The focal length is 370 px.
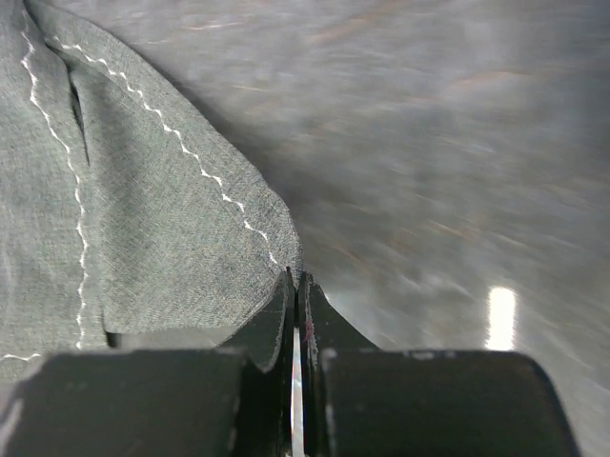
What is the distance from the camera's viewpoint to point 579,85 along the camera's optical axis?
15.9 centimetres

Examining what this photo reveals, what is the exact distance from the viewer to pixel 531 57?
0.165 m

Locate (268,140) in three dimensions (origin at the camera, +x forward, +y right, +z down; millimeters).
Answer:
(209, -20, -50)

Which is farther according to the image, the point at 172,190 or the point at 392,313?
the point at 172,190

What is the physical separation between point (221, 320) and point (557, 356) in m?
0.172

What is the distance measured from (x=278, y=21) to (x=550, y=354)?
0.216m

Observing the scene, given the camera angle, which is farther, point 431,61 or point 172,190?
point 172,190

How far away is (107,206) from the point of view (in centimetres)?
23.9

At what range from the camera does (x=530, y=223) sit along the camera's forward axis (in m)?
0.167

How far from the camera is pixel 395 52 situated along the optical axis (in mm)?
185

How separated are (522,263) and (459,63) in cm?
9.8

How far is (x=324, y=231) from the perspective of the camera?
0.200m

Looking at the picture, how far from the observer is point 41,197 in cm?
25.9

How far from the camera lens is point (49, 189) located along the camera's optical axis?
0.258 meters

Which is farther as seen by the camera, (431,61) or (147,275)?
(147,275)

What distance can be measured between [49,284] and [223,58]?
7.61 inches

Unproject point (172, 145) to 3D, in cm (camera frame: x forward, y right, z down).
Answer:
(22.7, -8.0, -5.2)

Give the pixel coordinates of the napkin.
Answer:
(143, 190)
